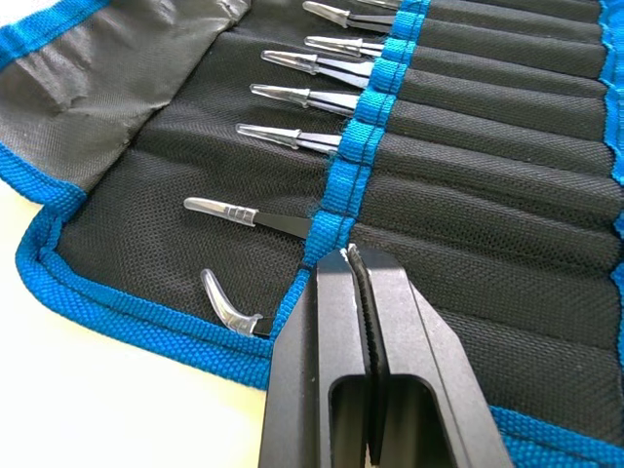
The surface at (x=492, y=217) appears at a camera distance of 4.3 inches.
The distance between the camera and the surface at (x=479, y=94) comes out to 5.5 inches.
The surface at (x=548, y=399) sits 3.3 inches from the camera.
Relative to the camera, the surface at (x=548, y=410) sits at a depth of 3.3 inches.
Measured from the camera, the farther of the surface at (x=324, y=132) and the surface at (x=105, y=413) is the surface at (x=324, y=132).
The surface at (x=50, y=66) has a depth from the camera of 5.7 inches.
